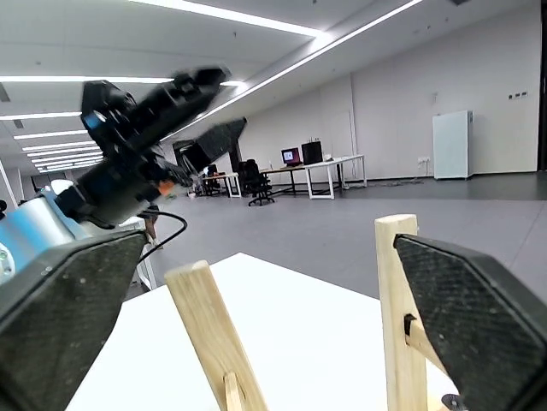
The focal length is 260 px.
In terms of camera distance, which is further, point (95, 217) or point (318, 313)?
point (318, 313)

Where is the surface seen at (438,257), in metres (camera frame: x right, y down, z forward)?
(0.046, 0.010, 0.072)

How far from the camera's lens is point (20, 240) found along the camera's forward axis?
0.18 meters

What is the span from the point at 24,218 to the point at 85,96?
0.325 ft

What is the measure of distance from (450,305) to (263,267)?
27.42 inches

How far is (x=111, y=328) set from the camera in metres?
0.08

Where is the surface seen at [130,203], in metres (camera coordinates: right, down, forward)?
(-0.111, -0.014, 0.203)

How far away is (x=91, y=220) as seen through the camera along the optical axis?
201mm

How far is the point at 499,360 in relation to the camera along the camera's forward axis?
0.05 metres

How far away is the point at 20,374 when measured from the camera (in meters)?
0.05

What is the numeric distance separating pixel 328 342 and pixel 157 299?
0.46 m

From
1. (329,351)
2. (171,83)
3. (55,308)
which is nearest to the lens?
(55,308)

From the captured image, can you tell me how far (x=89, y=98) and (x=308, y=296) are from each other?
49.9cm

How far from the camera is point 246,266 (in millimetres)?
779

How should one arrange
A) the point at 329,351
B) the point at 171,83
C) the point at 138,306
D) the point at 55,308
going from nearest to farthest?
the point at 55,308
the point at 171,83
the point at 329,351
the point at 138,306

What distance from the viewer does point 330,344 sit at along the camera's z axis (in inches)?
16.45

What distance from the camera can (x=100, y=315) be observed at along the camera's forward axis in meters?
0.07

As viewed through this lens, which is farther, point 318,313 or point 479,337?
point 318,313

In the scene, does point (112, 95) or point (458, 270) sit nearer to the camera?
point (458, 270)

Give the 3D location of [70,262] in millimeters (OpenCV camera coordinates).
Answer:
(-47, 10, 61)

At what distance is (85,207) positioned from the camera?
0.19m

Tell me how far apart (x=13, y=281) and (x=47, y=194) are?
18.4cm
